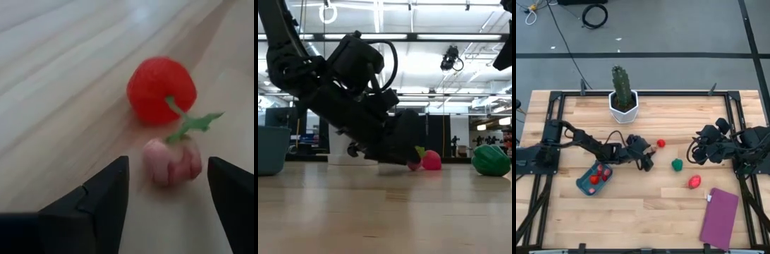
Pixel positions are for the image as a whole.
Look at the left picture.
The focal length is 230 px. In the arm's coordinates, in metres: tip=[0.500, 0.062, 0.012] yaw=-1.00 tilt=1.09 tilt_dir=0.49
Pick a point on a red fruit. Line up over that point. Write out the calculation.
Red fruit: at (161, 89)
Spot straight below the gripper: (169, 169)
Offset right in the image ≈ -0.005 m
Offset up in the image ≈ 0.038 m
Image right, in the arm's axes = (cos(yaw), sin(yaw)) = (cos(-1.00), sin(-1.00)) = (0.540, -0.841)
Image up, in the arm's axes = (-sin(yaw), cos(yaw)) = (0.841, 0.540)
Move = offset right × image right + offset up × image up = -0.005 × (0.540, -0.841) + 0.038 × (0.841, 0.540) = (0.029, 0.025) m
Target = tip + move = (0.500, 0.062) + (0.029, 0.025) = (0.529, 0.087) m
Length of the move = √(0.029² + 0.025²) = 0.038 m
Lined up already (within 0.02 m)? 0.038 ≥ 0.02, so no
